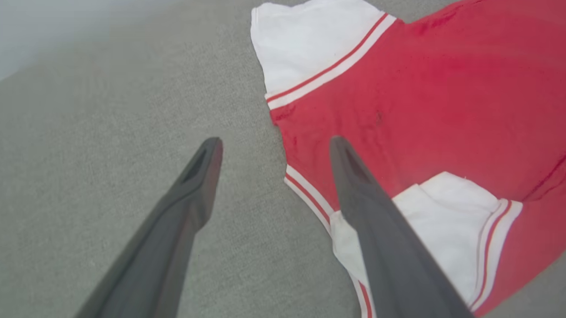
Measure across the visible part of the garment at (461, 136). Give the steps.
Physical size ≈ 30.6 cm
Endpoints: (443, 8), (487, 312)
Size in pixels = √((487 − 443)² + (312 − 8)²) = 307 px
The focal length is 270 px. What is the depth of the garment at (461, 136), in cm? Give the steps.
Distance from the camera = focal length × physical size ÷ size in pixels = 270 × 30.6 ÷ 307 = 26.9 cm
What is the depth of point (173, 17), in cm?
35.4
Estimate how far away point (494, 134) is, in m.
0.256
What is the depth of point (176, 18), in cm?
35.3
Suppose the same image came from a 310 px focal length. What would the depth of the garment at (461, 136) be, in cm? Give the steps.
Distance from the camera = focal length × physical size ÷ size in pixels = 310 × 30.6 ÷ 307 = 30.9 cm
